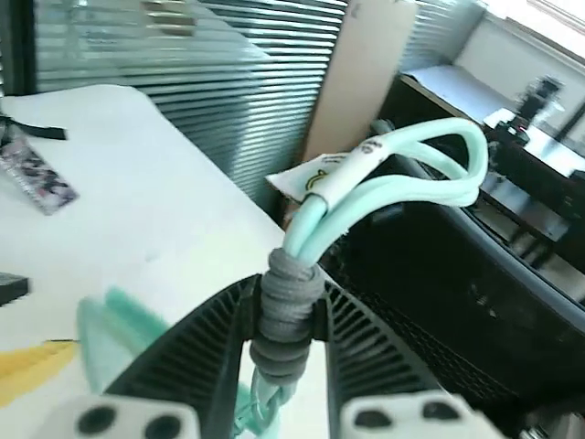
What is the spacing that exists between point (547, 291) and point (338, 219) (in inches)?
18.10

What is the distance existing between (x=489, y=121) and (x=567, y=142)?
1.224ft

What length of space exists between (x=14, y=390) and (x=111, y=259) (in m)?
0.33

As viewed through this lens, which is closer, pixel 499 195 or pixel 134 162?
pixel 134 162

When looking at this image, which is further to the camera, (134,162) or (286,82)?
(286,82)

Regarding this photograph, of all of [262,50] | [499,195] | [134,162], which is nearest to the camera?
[134,162]

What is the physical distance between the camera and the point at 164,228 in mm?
553

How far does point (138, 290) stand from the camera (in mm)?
475

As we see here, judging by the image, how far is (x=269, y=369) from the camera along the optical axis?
0.13m

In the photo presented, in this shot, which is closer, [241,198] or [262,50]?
[241,198]

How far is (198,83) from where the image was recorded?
2.957 ft

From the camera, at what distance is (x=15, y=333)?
1.297ft

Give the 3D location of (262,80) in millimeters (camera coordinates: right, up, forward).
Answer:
(-97, 350, 1034)

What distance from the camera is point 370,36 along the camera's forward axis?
3.721 ft

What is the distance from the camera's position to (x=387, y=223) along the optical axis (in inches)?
27.84

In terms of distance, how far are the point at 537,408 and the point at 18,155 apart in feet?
2.66

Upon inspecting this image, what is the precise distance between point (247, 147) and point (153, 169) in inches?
22.16

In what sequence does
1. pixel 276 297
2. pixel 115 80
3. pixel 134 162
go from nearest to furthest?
1. pixel 276 297
2. pixel 134 162
3. pixel 115 80

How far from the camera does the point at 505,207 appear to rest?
47.92 inches

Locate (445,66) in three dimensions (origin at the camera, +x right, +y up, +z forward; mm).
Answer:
(612, 652, 1757)

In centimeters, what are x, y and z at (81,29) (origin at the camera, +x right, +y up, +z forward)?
(-35.0, 30.3, 65.8)

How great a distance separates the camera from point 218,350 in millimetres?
98

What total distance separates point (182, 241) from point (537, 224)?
42.21 inches
